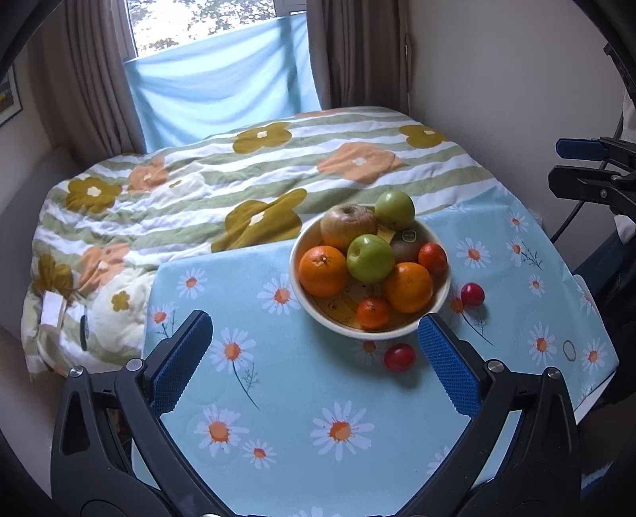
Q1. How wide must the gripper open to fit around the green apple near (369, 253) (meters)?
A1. approx. 0.051 m

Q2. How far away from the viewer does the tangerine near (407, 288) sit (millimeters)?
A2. approx. 244 mm

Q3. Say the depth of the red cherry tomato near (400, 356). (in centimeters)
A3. approx. 22.0 cm

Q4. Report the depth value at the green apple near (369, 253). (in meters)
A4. approx. 0.249 m

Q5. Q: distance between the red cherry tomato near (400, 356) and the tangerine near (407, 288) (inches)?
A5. approx. 2.9 in

